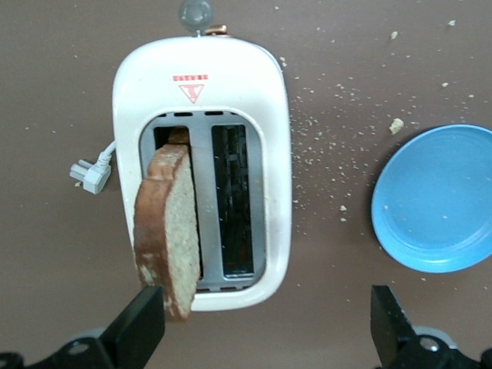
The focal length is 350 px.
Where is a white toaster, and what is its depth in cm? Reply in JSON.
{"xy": [213, 85], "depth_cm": 24.3}
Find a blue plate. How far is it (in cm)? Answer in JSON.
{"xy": [449, 196], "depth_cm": 45.1}
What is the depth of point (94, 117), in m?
0.398
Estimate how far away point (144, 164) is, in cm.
25.8
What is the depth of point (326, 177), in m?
0.438
